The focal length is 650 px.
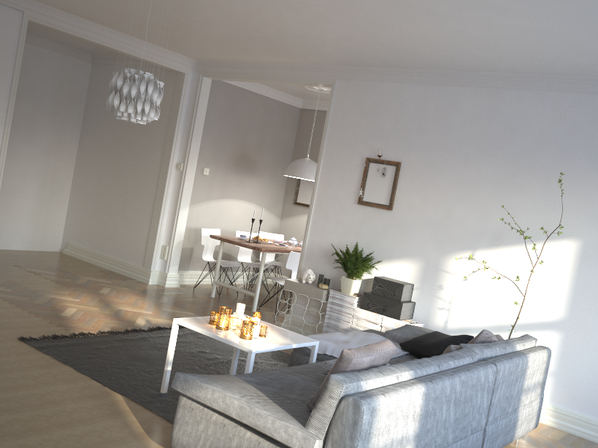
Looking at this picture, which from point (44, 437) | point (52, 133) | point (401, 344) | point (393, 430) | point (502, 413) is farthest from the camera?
point (52, 133)

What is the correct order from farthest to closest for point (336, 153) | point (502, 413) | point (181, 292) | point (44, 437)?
point (181, 292) → point (336, 153) → point (502, 413) → point (44, 437)

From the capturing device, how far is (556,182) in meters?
5.22

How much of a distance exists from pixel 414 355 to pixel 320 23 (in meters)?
2.64

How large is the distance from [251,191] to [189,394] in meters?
6.13

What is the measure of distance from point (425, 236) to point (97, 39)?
399 cm

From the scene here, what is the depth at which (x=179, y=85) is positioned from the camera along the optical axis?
793 centimetres

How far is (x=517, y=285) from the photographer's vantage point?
536 cm

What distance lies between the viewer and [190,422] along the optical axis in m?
3.21

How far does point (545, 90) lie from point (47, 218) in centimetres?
670

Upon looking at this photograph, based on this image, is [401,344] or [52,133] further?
[52,133]

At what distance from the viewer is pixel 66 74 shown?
29.0ft

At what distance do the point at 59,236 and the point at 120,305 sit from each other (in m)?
3.09

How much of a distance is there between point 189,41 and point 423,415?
4.94 metres

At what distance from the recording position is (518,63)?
5064 millimetres

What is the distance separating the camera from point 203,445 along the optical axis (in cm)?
315

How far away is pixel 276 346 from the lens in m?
4.02

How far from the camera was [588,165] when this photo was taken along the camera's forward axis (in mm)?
5081

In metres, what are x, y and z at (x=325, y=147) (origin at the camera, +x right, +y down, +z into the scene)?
(0.27, -0.80, 6.69)

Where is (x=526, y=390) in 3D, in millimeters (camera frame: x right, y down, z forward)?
(1518, 1115, 4289)

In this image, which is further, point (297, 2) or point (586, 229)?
point (586, 229)

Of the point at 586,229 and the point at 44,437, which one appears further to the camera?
the point at 586,229

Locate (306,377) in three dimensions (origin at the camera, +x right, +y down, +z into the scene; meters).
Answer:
(0.04, 0.87, 3.67)
